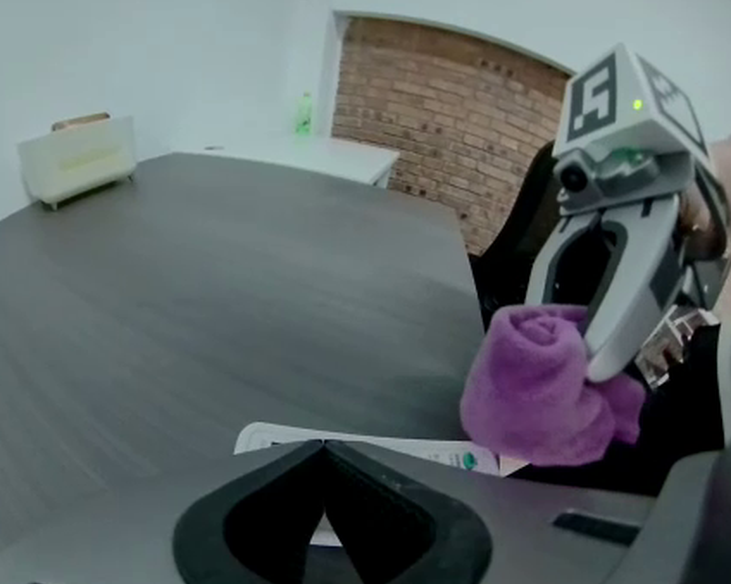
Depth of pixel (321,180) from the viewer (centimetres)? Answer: 54.1 cm
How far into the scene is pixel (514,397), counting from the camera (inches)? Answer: 3.9 in
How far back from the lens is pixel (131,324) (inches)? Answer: 5.7 in
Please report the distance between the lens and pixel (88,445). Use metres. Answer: 0.075 m
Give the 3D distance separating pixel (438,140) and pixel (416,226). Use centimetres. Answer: 120.4 cm
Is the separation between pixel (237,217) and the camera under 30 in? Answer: yep
